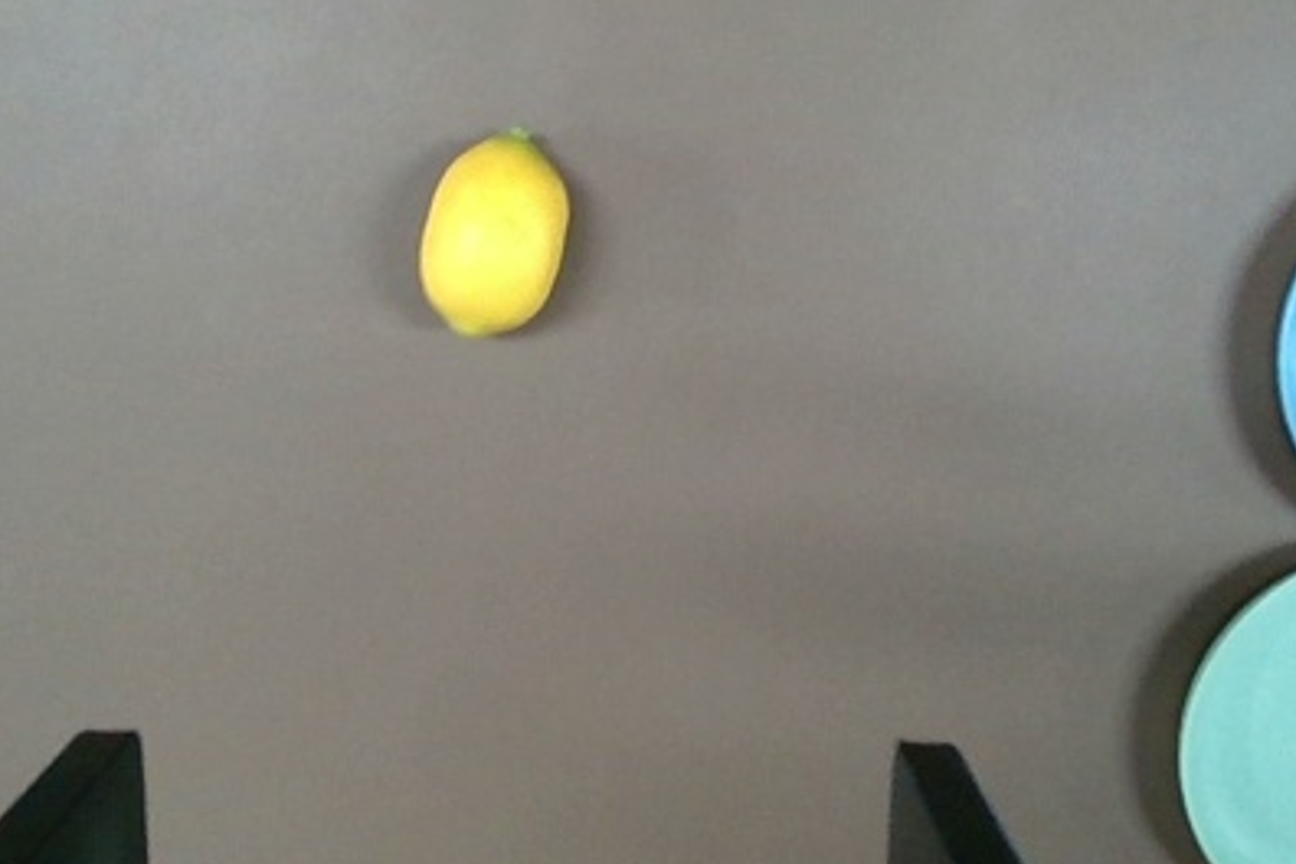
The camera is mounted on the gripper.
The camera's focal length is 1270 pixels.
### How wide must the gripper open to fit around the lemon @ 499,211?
around 2.2 in

